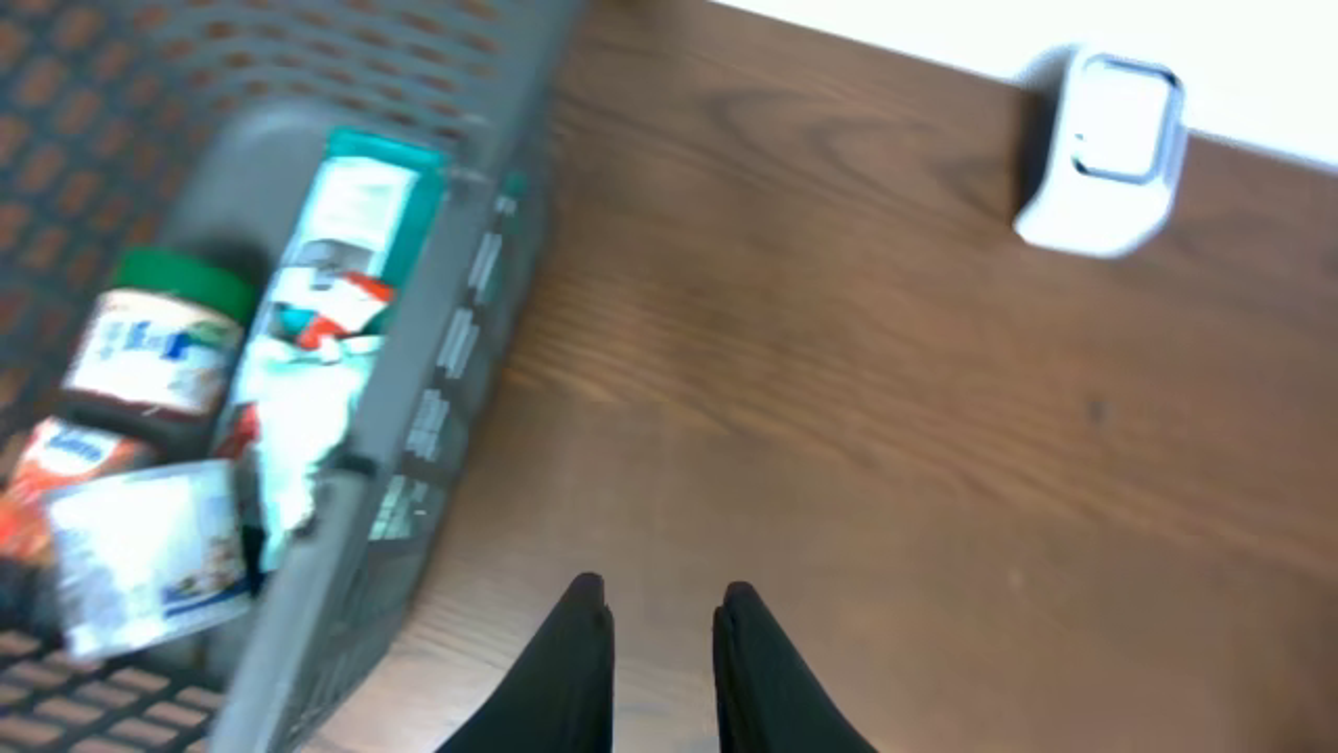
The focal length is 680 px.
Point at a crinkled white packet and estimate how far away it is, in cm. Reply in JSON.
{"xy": [143, 555], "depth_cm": 32.3}
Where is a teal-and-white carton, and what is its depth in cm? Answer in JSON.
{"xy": [354, 220], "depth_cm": 43.8}
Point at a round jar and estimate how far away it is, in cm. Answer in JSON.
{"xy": [151, 348], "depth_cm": 35.8}
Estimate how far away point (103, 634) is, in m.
0.315
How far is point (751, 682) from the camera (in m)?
0.069
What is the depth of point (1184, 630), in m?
0.472
